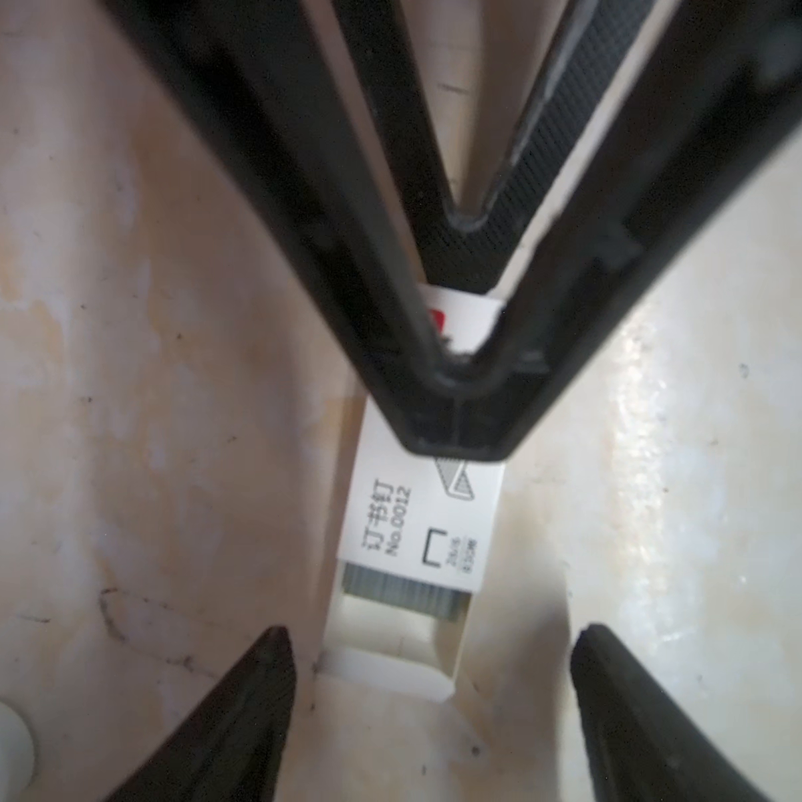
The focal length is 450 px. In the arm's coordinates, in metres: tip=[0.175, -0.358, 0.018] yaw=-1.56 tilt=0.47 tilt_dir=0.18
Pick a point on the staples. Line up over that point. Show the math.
Staples: pixel (404, 590)
Where the gripper would land: (431, 657)
Offset right in the picture ≈ -0.006 m
Offset up in the picture ≈ 0.013 m
Picture right, in the arm's axes = (cos(yaw), sin(yaw)) = (cos(-1.56), sin(-1.56)) = (0.011, -1.000)
Picture up, in the arm's axes = (-sin(yaw), cos(yaw)) = (1.000, 0.011)
Move = offset right * picture right + offset up * picture up = -0.006 * (0.011, -1.000) + 0.013 * (1.000, 0.011) = (0.013, 0.006) m
Goal = tip + move = (0.175, -0.358) + (0.013, 0.006) = (0.188, -0.352) m
Distance to move = sqrt(0.013^2 + 0.006^2) = 0.014 m
Lined up to begin with (within 0.02 m)? 0.014 < 0.02, so yes
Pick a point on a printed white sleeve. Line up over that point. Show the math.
Printed white sleeve: pixel (424, 513)
Where the gripper would land: (431, 657)
Offset right in the picture ≈ -0.002 m
Offset up in the picture ≈ 0.029 m
Picture right, in the arm's axes = (cos(yaw), sin(yaw)) = (cos(-1.56), sin(-1.56)) = (0.011, -1.000)
Picture up, in the arm's axes = (-sin(yaw), cos(yaw)) = (1.000, 0.011)
Move = offset right * picture right + offset up * picture up = -0.002 * (0.011, -1.000) + 0.029 * (1.000, 0.011) = (0.029, 0.002) m
Goal = tip + move = (0.175, -0.358) + (0.029, 0.002) = (0.204, -0.356) m
Distance to move = sqrt(0.029^2 + 0.002^2) = 0.029 m
Lined up to begin with (within 0.02 m)? 0.029 >= 0.02, so no
